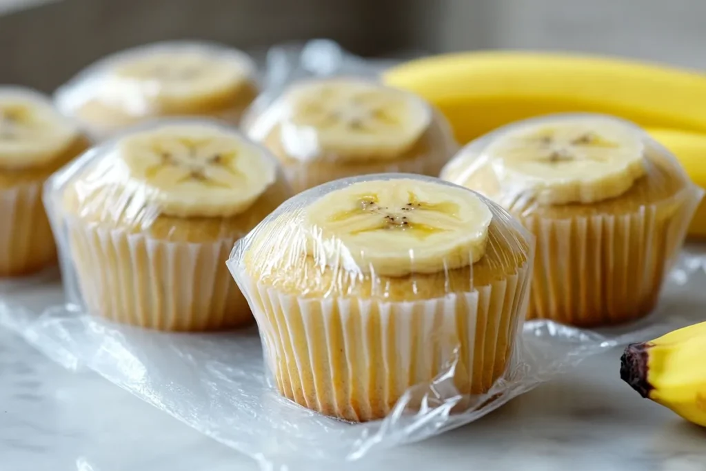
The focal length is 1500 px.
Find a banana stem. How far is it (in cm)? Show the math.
Position in the image: (636, 368)
Opposite edges: (633, 343), (641, 395)
Apparent span = √((641 - 633)² + (395 - 343)²) = 53 px
Real span ≈ 1.3 cm
Distance from the camera = focal length × real span / apparent span = 1500 × 1.3 / 53 = 36.8 cm
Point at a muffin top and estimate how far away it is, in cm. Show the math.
Position in the image: (383, 241)
Opposite edges: (235, 247), (529, 237)
Apparent span = √((529 - 235)² + (247 - 237)²) = 294 px
Real span ≈ 7.1 cm
Distance from the camera = focal length × real span / apparent span = 1500 × 7.1 / 294 = 36.2 cm
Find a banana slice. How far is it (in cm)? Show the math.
Position in the image: (398, 227)
Opposite edges: (309, 227), (487, 227)
Apparent span = 487 - 309 = 178 px
Real span ≈ 4.3 cm
Distance from the camera = focal length × real span / apparent span = 1500 × 4.3 / 178 = 36.2 cm
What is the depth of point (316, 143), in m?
0.472
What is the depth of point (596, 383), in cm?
38.8
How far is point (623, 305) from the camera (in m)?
0.417
